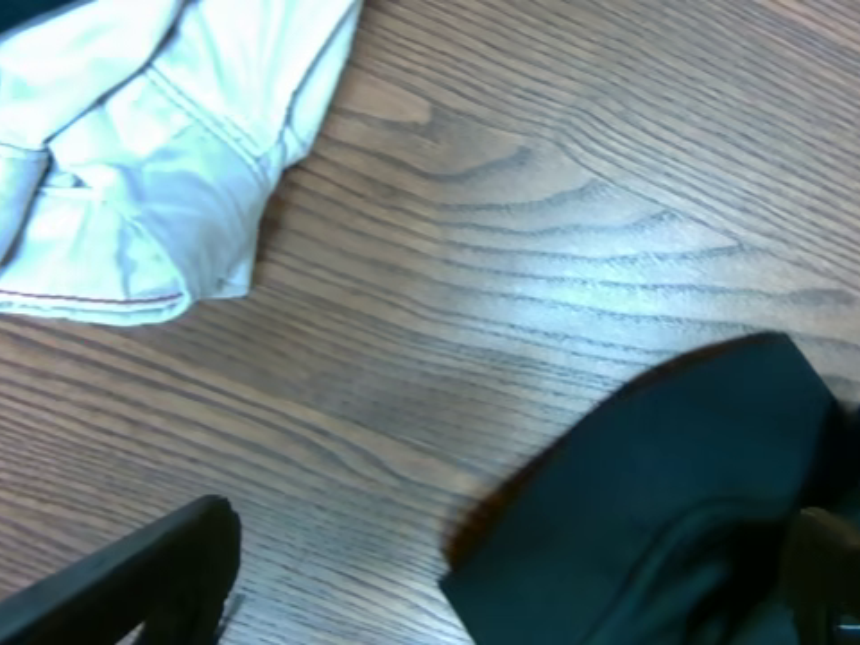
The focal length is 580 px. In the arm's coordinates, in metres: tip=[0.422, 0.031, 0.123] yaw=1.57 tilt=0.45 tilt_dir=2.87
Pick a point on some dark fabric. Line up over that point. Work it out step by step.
Dark fabric: at (624, 556)
Going straight down, the gripper lands at: (471, 402)
Gap right in the picture: about 0.060 m
Gap up in the picture: about -0.062 m
Picture right, in the arm's axes = (cos(yaw), sin(yaw)) = (cos(1.57), sin(1.57)) = (0.001, 1.000)
Picture up, in the arm's axes = (-sin(yaw), cos(yaw)) = (-1.000, 0.001)
Move = gap right * picture right + gap up * picture up = 0.060 * (0.001, 1.000) + (-0.062) * (-1.000, 0.001) = (0.062, 0.060) m
Goal = tip + move = (0.422, 0.031) + (0.062, 0.060) = (0.484, 0.091) m
Distance to move = sqrt(0.062^2 + 0.060^2) = 0.086 m
Lined up before moving (within 0.02 m)? 0.086 >= 0.02, so no
